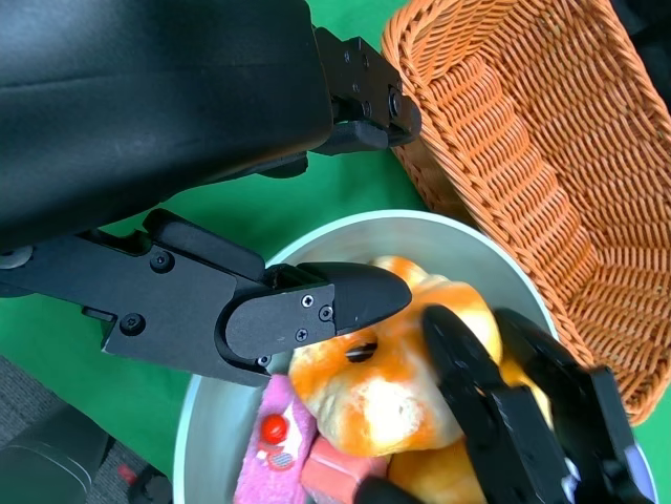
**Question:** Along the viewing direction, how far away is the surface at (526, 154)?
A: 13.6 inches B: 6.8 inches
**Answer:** A

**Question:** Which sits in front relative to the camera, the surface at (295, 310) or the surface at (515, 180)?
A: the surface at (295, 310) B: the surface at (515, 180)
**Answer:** A

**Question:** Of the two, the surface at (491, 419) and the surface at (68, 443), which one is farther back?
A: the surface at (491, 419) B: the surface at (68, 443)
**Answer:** B

